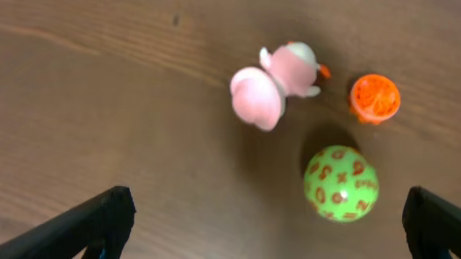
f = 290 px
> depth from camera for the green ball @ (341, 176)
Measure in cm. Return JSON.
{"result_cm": 23.5}
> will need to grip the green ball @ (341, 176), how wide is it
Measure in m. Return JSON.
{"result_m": 0.063}
